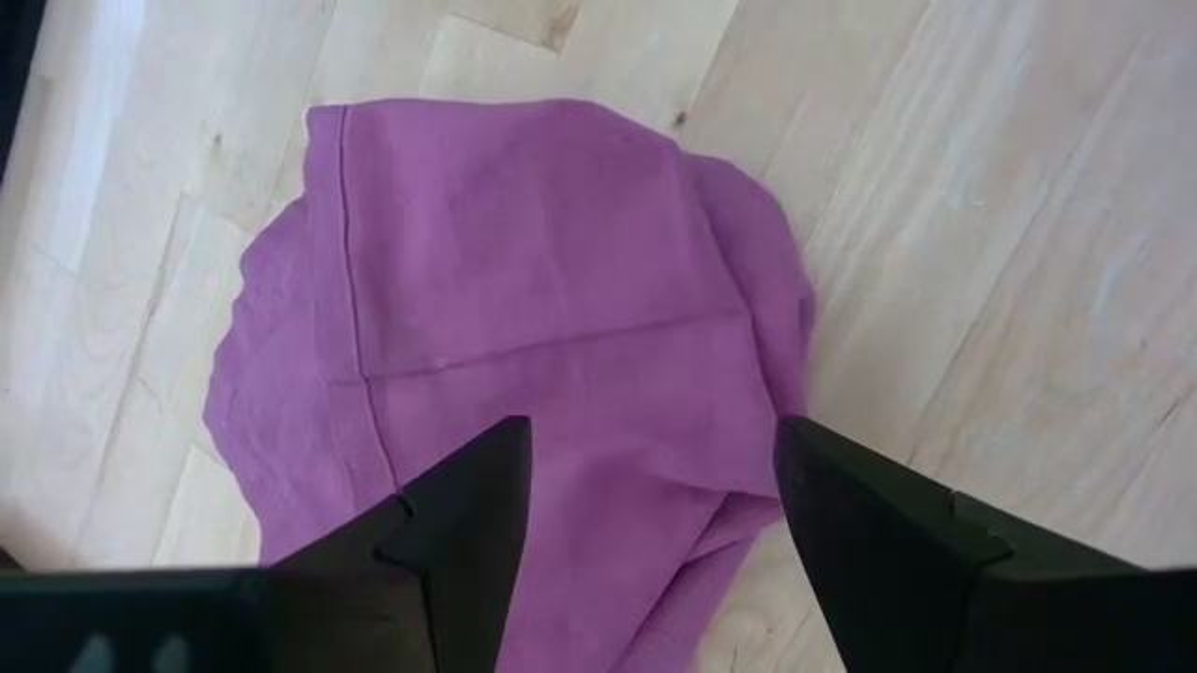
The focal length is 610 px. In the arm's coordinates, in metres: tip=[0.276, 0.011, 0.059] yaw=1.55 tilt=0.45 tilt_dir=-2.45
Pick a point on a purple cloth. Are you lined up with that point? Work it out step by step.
Purple cloth: at (543, 281)
Where the gripper would land: (700, 413)
Gap right in the image: about -0.041 m
Gap up in the image: about 0.035 m
Image right, in the arm's axes = (cos(yaw), sin(yaw)) = (cos(1.55), sin(1.55)) = (0.021, 1.000)
Image up, in the arm's axes = (-sin(yaw), cos(yaw)) = (-1.000, 0.021)
Move = gap right * image right + gap up * image up = -0.041 * (0.021, 1.000) + 0.035 * (-1.000, 0.021) = (-0.036, -0.040) m
New position = tip + move = (0.276, 0.011) + (-0.036, -0.040) = (0.240, -0.029) m
Length of the move = sqrt((-0.036)^2 + (-0.040)^2) = 0.054 m
Lined up (within 0.02 m)? 0.054 >= 0.02, so no
